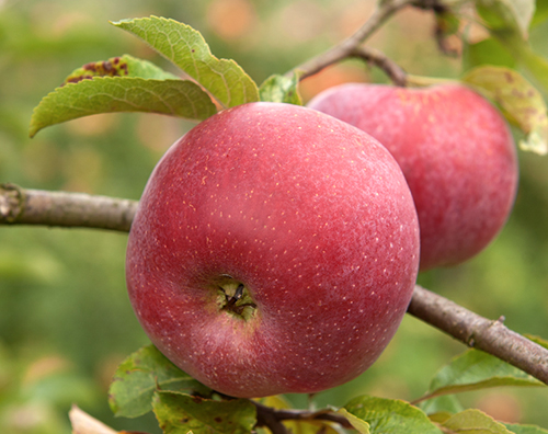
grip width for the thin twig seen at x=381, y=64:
0.5 centimeters
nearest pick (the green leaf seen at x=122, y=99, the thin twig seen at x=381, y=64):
The green leaf
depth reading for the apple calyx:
20.3 centimeters
